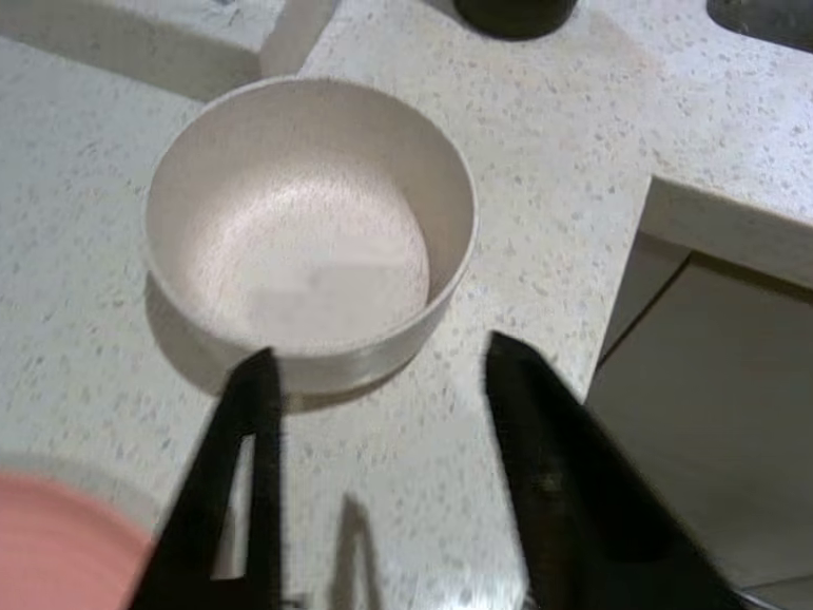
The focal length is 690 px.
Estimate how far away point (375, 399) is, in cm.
24.9
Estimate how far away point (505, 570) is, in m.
0.229
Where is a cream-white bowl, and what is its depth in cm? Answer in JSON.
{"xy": [310, 227], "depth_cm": 26.7}
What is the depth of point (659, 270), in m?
0.348
